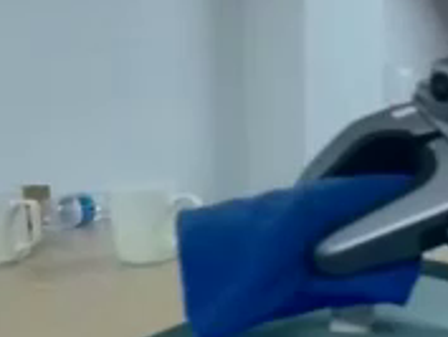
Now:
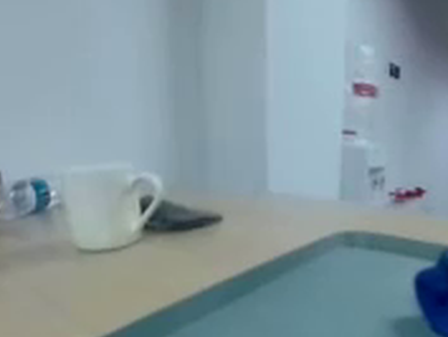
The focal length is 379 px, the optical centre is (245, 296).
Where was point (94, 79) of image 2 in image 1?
[139, 101]
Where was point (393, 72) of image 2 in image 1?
hidden
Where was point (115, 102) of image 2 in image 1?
[158, 123]
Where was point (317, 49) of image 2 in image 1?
[355, 72]
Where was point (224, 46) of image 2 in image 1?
[263, 70]
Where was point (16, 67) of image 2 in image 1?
[65, 87]
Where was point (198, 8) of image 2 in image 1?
[239, 33]
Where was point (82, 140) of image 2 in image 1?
[126, 159]
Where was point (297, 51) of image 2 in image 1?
[335, 75]
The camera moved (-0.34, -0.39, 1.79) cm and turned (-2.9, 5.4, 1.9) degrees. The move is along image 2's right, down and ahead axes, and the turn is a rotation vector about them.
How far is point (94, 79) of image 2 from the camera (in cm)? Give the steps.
Same point in image 1: (139, 101)
Lens distortion: too large to triangulate
Depth by eye ≈ 86.6 cm
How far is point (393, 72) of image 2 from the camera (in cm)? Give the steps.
Same point in image 1: hidden, so can't triangulate
Depth by eye ≈ 212.4 cm
